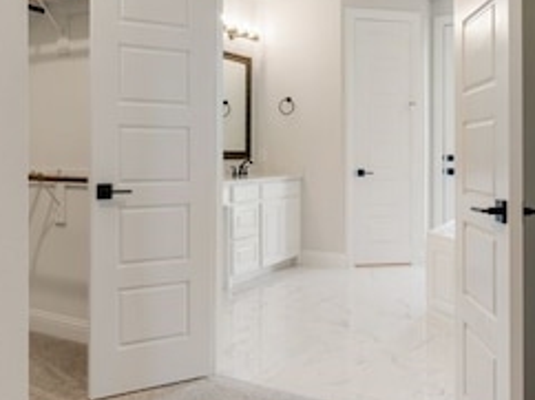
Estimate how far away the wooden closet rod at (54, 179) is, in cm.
344.7
